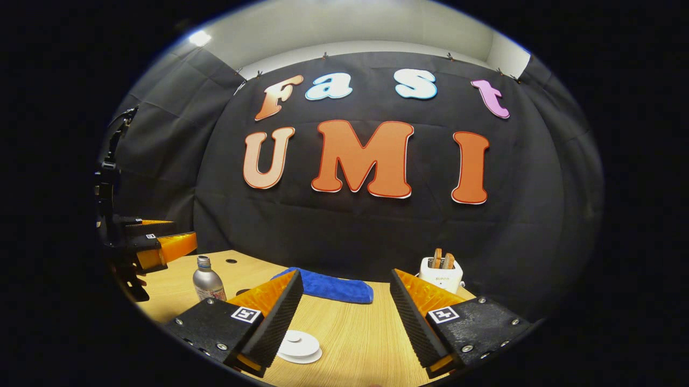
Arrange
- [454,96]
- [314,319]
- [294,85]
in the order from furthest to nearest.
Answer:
1. [294,85]
2. [454,96]
3. [314,319]

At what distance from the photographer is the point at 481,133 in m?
0.427

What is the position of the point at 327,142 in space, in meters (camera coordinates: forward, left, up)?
(0.572, 0.067, 0.221)

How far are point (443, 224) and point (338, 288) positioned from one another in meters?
0.405

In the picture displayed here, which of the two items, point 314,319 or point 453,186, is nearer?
point 314,319

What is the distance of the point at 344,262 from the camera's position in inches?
22.27

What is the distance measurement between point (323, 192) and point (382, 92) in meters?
0.502

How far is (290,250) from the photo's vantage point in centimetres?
61.1

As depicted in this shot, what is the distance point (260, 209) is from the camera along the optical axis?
25.08 inches

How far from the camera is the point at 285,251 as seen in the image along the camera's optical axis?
0.616m

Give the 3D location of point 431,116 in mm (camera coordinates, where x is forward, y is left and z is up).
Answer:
(483, -301, 326)

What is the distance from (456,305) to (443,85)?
2.636ft

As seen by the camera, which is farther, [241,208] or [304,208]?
[241,208]

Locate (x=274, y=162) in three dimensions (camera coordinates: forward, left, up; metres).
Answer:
(0.624, 0.285, 0.162)

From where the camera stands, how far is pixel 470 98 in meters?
0.440

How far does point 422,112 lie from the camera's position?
49.2 cm

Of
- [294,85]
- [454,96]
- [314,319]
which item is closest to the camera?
[314,319]

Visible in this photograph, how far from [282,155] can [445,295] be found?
2.213 feet

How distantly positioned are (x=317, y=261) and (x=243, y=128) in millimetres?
782

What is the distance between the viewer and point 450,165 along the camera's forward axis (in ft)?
1.526

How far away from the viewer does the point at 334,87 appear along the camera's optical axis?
1.943 feet

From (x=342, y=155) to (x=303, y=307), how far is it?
1.773 ft

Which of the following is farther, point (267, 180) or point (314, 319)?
point (267, 180)
